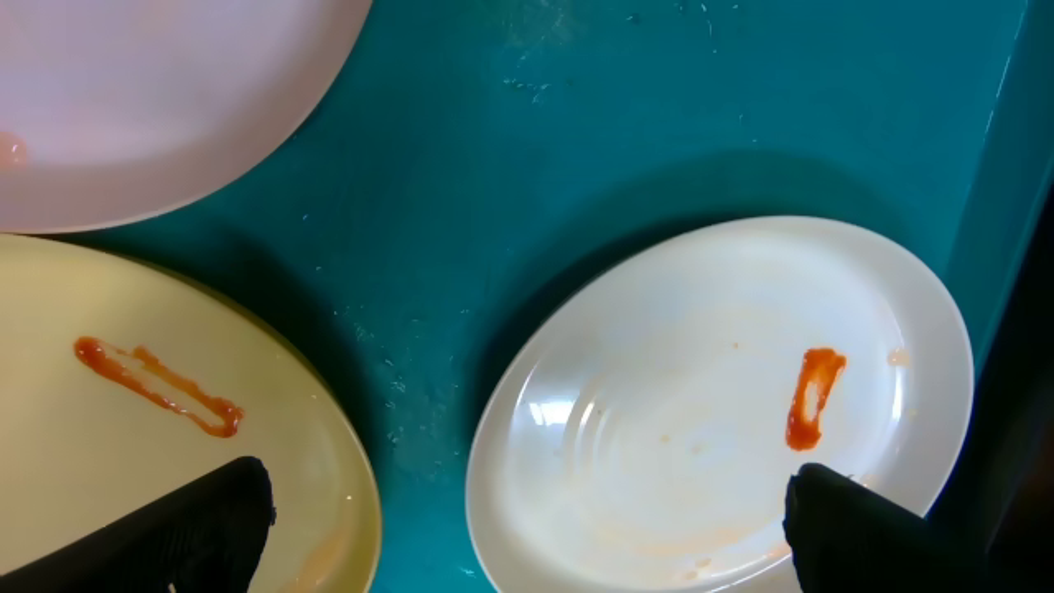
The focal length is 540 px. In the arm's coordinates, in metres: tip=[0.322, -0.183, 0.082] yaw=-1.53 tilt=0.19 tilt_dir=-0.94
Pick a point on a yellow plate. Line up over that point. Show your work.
Yellow plate: pixel (101, 452)
Going straight down, the gripper lands at: (486, 310)
Gap right in the picture: about -0.125 m
Gap up in the picture: about -0.043 m
Picture right, in the arm's axes = (cos(yaw), sin(yaw)) = (cos(-1.53), sin(-1.53)) = (0.041, -0.999)
Picture up, in the arm's axes = (-sin(yaw), cos(yaw)) = (0.999, 0.041)
Move = gap right * picture right + gap up * picture up = -0.125 * (0.041, -0.999) + (-0.043) * (0.999, 0.041) = (-0.048, 0.123) m
Goal = tip + move = (0.322, -0.183) + (-0.048, 0.123) = (0.274, -0.060) m
Length of the move = sqrt((-0.048)^2 + 0.123^2) = 0.132 m
Lined up before moving (within 0.02 m)? 0.132 >= 0.02, so no
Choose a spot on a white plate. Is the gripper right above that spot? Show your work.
White plate: pixel (634, 462)
Going straight down, the gripper lands at: (486, 310)
Gap right in the picture: about 0.055 m
Gap up in the picture: about -0.063 m
Picture right, in the arm's axes = (cos(yaw), sin(yaw)) = (cos(-1.53), sin(-1.53)) = (0.041, -0.999)
Picture up, in the arm's axes = (-sin(yaw), cos(yaw)) = (0.999, 0.041)
Move = gap right * picture right + gap up * picture up = 0.055 * (0.041, -0.999) + (-0.063) * (0.999, 0.041) = (-0.061, -0.058) m
Goal = tip + move = (0.322, -0.183) + (-0.061, -0.058) = (0.261, -0.241) m
Length of the move = sqrt((-0.061)^2 + (-0.058)^2) = 0.084 m
Lined up (within 0.02 m)? 0.084 >= 0.02, so no
